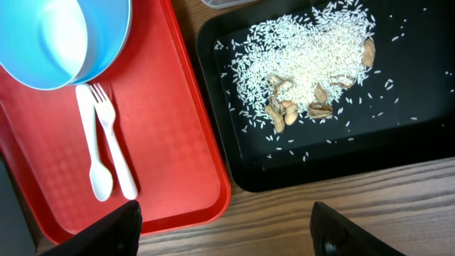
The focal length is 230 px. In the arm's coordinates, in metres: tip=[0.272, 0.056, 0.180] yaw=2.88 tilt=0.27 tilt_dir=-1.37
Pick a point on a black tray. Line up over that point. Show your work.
Black tray: at (389, 144)
Going straight down, the gripper lands at: (244, 127)
Gap right in the image ≈ 0.163 m
Gap up in the image ≈ -0.013 m
Image right, in the arm's axes = (cos(yaw), sin(yaw)) = (cos(2.88), sin(2.88)) = (-0.966, 0.259)
Image up, in the arm's axes = (-sin(yaw), cos(yaw)) = (-0.259, -0.966)
Move = gap right · image right + gap up · image up = 0.163 · (-0.966, 0.259) + (-0.013) · (-0.259, -0.966) = (-0.154, 0.055) m
Goal = tip + move = (0.272, 0.056) + (-0.154, 0.055) = (0.118, 0.111) m
Length of the move = √((-0.154)² + 0.055²) = 0.164 m
Lined up before the move (within 0.02 m)? 0.164 ≥ 0.02, so no
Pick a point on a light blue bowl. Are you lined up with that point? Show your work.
Light blue bowl: at (64, 35)
Going straight down, the gripper lands at: (244, 127)
Gap right in the image ≈ -0.227 m
Gap up in the image ≈ 0.108 m
Image right, in the arm's axes = (cos(yaw), sin(yaw)) = (cos(2.88), sin(2.88)) = (-0.966, 0.259)
Image up, in the arm's axes = (-sin(yaw), cos(yaw)) = (-0.259, -0.966)
Move = gap right · image right + gap up · image up = -0.227 · (-0.966, 0.259) + 0.108 · (-0.259, -0.966) = (0.191, -0.163) m
Goal = tip + move = (0.272, 0.056) + (0.191, -0.163) = (0.463, -0.107) m
Length of the move = √(0.191² + (-0.163)²) = 0.251 m
Lined up (within 0.02 m)? 0.251 ≥ 0.02, so no
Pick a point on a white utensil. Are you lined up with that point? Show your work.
White utensil: at (102, 180)
Going straight down, the gripper lands at: (244, 127)
Gap right in the image ≈ -0.192 m
Gap up in the image ≈ -0.080 m
Image right, in the arm's axes = (cos(yaw), sin(yaw)) = (cos(2.88), sin(2.88)) = (-0.966, 0.259)
Image up, in the arm's axes = (-sin(yaw), cos(yaw)) = (-0.259, -0.966)
Move = gap right · image right + gap up · image up = -0.192 · (-0.966, 0.259) + (-0.080) · (-0.259, -0.966) = (0.206, 0.028) m
Goal = tip + move = (0.272, 0.056) + (0.206, 0.028) = (0.478, 0.084) m
Length of the move = √(0.206² + 0.028²) = 0.208 m
Lined up (within 0.02 m)? 0.208 ≥ 0.02, so no
